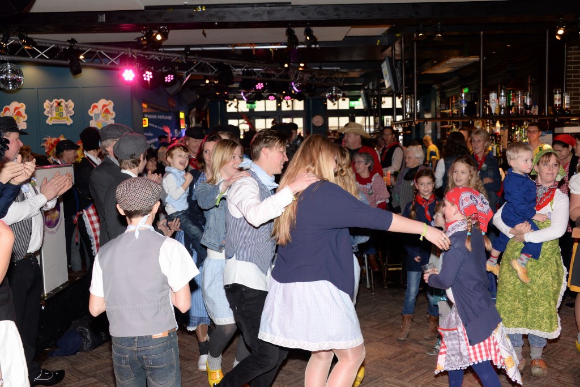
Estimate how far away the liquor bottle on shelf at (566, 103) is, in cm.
672.3
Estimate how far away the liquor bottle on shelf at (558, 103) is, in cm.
651.6
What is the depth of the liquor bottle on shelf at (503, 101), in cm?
654.3
